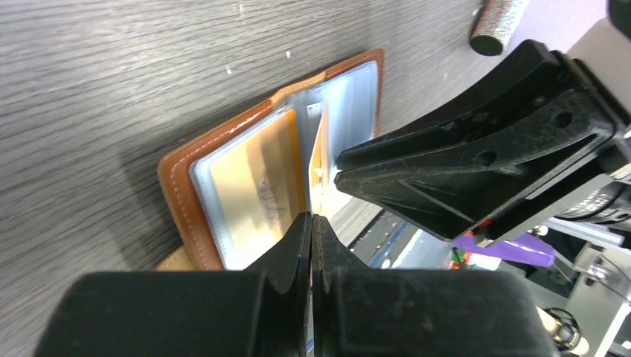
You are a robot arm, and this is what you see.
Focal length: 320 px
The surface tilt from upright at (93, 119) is 90 degrees.
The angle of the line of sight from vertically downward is 58 degrees.
